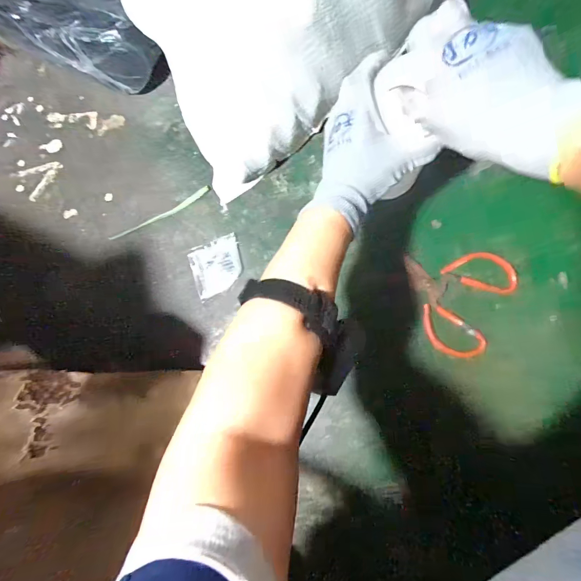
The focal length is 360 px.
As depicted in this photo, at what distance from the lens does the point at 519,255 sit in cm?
49.1

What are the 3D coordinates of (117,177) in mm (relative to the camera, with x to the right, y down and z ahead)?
(-274, -179, 563)

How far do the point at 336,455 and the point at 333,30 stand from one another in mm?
539

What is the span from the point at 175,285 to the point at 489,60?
18.06 inches

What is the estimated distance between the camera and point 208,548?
15.5cm

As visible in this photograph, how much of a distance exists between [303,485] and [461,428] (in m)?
0.236

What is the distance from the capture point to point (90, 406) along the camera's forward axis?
349 millimetres

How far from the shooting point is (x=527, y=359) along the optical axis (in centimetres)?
49.3

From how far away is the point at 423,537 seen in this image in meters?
0.474

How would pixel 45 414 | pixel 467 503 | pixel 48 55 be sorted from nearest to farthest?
pixel 45 414 < pixel 467 503 < pixel 48 55

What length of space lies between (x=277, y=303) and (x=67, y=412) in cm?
22.8

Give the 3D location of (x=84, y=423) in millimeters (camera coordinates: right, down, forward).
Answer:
(-196, 126, 340)

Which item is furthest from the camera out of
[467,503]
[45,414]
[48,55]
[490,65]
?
[48,55]

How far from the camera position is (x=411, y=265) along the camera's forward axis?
20.03 inches

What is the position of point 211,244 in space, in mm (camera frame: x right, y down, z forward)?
(-120, -71, 547)

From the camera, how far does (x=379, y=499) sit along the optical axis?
19.66 inches

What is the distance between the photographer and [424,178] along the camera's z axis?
1.644 ft

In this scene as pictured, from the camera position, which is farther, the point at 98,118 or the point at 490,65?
the point at 98,118

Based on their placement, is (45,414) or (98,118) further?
(98,118)

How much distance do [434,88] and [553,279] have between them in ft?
1.147

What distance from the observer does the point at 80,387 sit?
1.122ft

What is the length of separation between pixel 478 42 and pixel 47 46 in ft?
1.950
